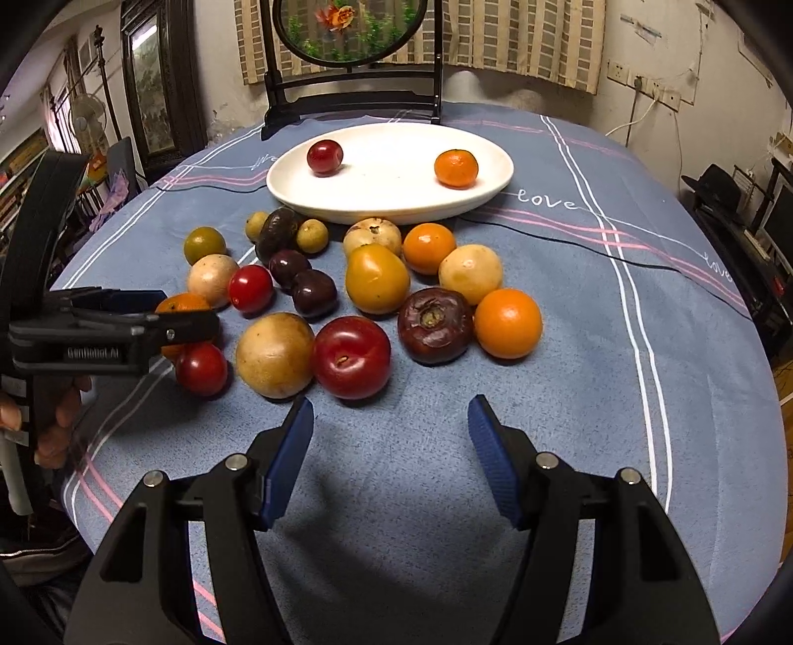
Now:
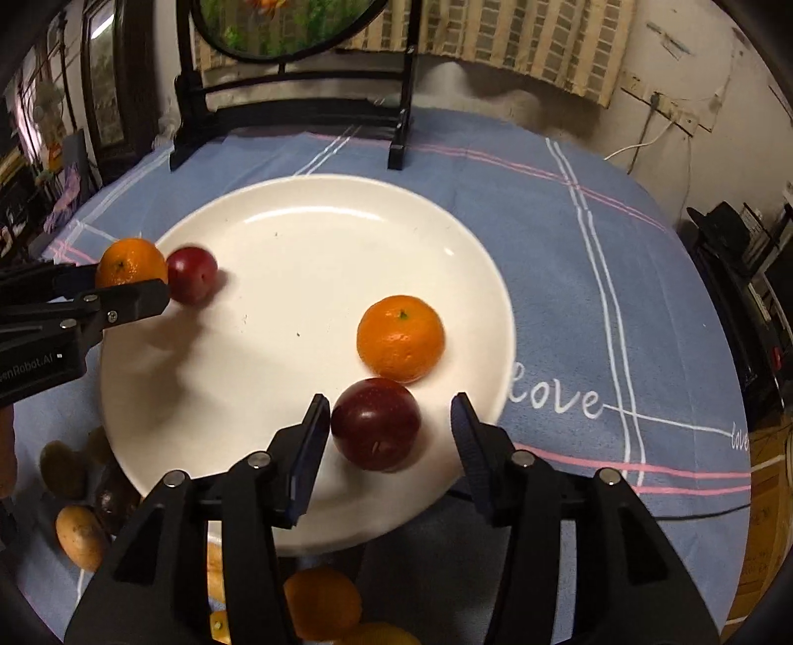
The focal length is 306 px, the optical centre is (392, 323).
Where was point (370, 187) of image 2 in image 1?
[426, 128]
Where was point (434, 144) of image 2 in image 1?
[459, 119]
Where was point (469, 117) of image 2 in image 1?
[482, 105]
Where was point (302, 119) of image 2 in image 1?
[365, 105]
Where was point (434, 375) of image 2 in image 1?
[475, 190]
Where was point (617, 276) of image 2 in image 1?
[587, 172]
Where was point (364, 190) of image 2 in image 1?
[423, 129]
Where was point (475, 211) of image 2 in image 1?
hidden
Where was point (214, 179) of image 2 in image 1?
[310, 137]
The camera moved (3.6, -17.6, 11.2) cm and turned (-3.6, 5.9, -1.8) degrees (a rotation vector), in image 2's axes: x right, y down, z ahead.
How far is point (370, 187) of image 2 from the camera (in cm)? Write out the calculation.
Same point in image 1: (426, 128)
Lens distortion: too large to triangulate
Depth by eye ≈ 22.1 cm
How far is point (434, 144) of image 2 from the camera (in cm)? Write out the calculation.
Same point in image 1: (459, 119)
Lens distortion: too large to triangulate
Depth by eye ≈ 34.8 cm
